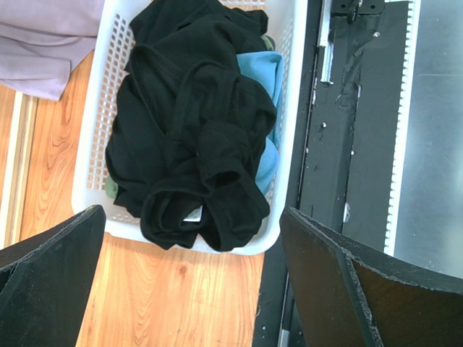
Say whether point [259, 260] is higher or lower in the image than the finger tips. Lower.
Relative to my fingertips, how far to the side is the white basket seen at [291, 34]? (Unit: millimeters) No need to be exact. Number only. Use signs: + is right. 118
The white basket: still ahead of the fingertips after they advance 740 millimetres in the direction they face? No.
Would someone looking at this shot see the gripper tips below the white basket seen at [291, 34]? Yes.
